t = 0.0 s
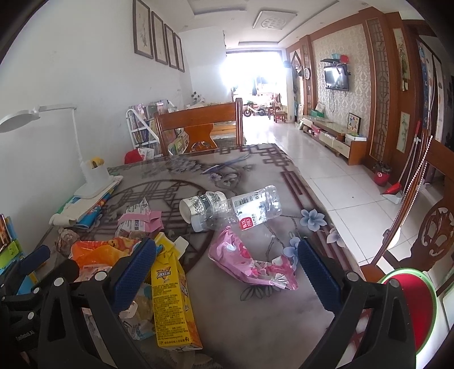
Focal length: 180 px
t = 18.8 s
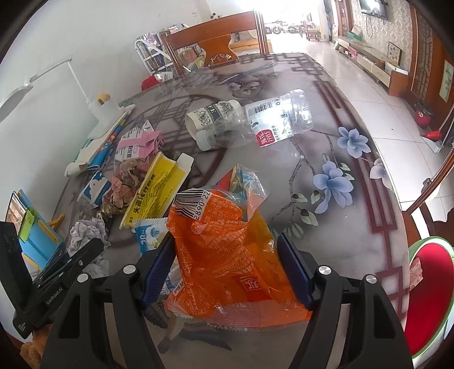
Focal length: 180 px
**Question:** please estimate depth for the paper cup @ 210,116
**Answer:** 25.3 cm.

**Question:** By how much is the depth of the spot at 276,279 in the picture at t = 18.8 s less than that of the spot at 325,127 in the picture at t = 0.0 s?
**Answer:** 247.7 cm.

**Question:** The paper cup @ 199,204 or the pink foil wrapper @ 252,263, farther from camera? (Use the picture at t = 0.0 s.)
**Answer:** The paper cup.

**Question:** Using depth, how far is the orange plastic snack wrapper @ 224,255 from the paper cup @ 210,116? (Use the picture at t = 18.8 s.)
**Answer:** 22.2 cm.

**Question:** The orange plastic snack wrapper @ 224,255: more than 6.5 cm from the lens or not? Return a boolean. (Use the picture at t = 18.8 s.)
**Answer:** True

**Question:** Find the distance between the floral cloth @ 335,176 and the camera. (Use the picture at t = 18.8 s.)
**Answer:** 18.5 cm.

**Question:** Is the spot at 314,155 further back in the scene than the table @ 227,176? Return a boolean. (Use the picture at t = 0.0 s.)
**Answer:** True

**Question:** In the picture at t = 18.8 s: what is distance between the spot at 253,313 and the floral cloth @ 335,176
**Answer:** 17.7 cm.

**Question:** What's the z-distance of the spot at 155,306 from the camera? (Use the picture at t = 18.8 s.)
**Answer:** 16.4 cm.

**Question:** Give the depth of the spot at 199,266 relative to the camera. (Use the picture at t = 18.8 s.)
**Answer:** 9.4 cm.

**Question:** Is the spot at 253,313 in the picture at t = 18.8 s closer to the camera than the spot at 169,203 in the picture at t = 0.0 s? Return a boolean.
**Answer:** True

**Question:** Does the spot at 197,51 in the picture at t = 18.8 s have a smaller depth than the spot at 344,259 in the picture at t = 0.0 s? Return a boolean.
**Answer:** False

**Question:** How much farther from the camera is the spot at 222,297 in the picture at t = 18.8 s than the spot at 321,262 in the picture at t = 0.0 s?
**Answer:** 2.1 cm.

